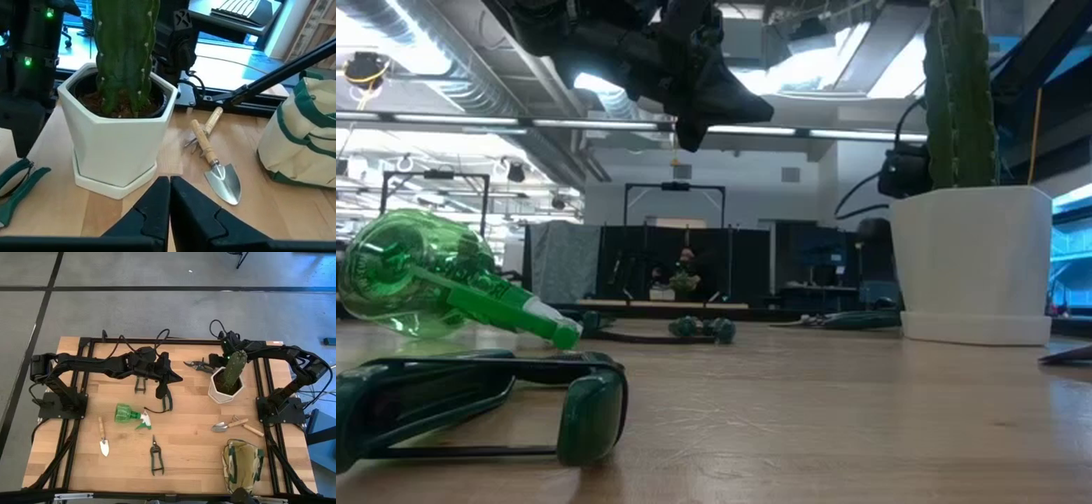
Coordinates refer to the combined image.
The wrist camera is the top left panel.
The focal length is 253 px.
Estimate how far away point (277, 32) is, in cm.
299.6
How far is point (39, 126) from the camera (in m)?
0.264
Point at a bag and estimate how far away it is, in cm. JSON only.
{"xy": [329, 133], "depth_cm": 33.2}
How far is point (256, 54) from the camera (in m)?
3.200
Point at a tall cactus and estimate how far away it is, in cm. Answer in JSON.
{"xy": [125, 58], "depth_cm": 26.0}
